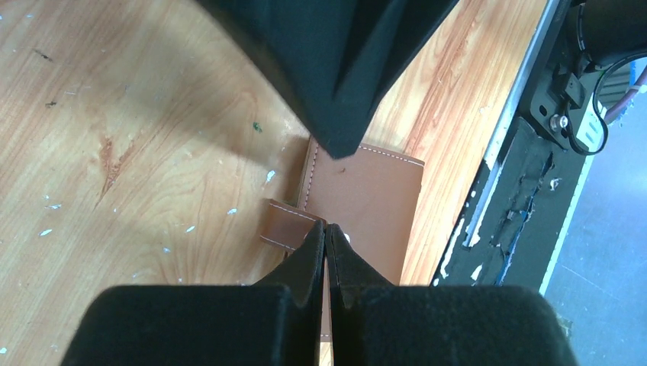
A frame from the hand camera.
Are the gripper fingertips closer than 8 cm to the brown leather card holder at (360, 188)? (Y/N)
Y

